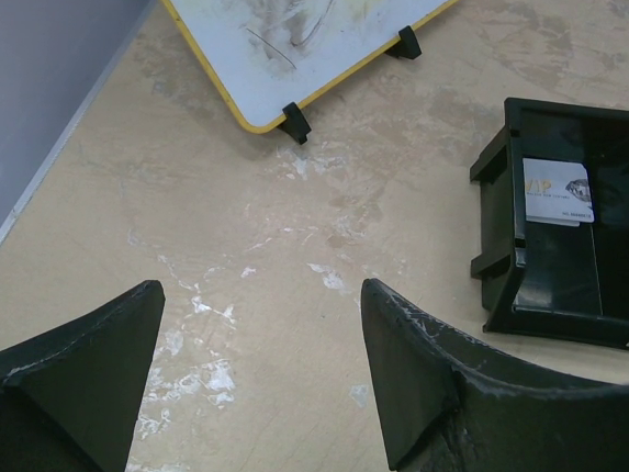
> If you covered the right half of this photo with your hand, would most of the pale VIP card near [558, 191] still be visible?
no
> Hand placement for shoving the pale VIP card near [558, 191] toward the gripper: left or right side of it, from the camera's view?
right
